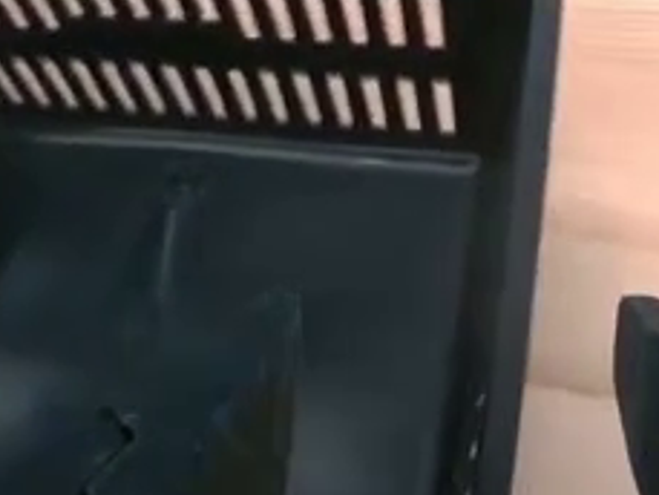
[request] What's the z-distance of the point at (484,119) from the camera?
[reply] The depth is 17.8 centimetres.
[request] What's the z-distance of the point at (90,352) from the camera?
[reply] The depth is 19.3 centimetres.
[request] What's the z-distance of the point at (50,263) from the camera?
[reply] The depth is 20.3 centimetres.
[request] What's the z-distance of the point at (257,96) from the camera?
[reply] The depth is 19.0 centimetres.
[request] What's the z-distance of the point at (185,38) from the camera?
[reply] The depth is 17.8 centimetres.
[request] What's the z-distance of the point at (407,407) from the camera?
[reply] The depth is 17.5 centimetres.
